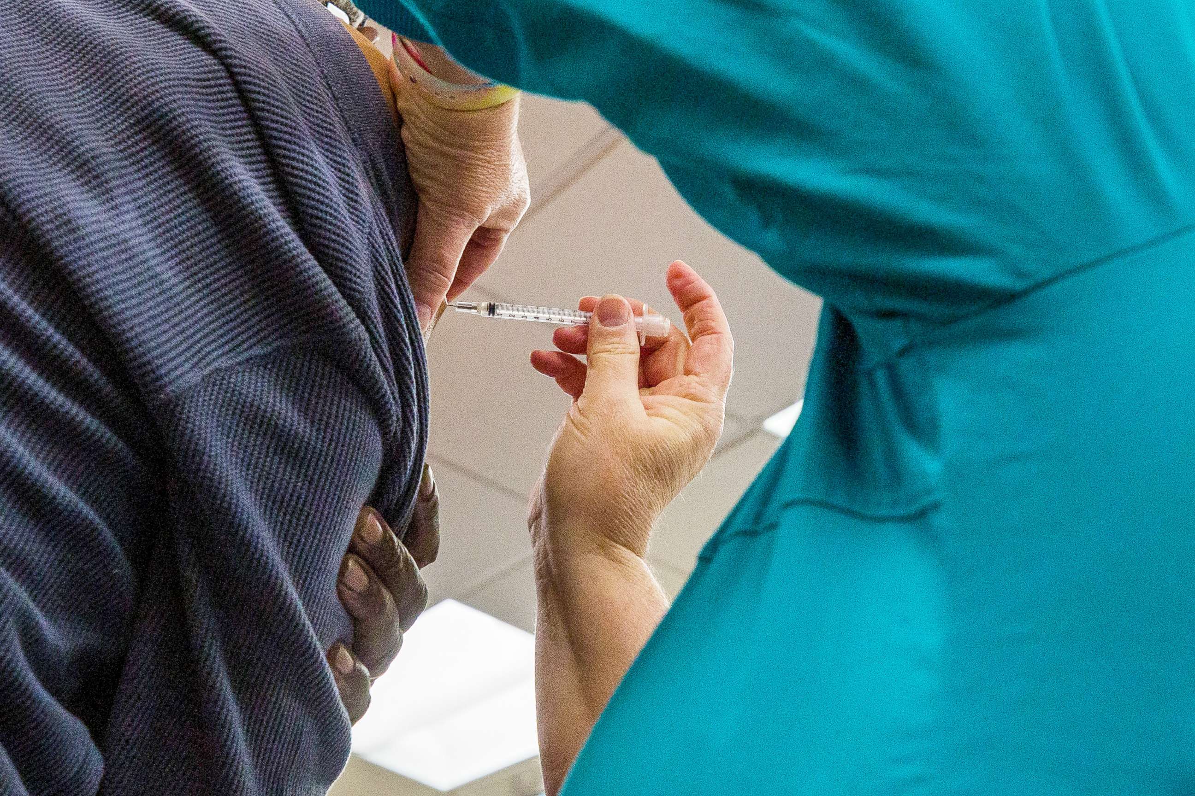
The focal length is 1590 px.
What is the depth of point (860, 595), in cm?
44.7
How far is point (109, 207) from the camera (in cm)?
52.8
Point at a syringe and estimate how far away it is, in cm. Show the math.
Location: (560, 315)
Edges: (451, 306), (671, 327)
Size in pixels = √((671 − 451)² + (327 − 306)²) = 221 px
Physical size ≈ 10.5 cm
Depth = focal length × physical size ÷ size in pixels = 1590 × 10.5 ÷ 221 = 75.5 cm
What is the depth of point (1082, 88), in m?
0.441
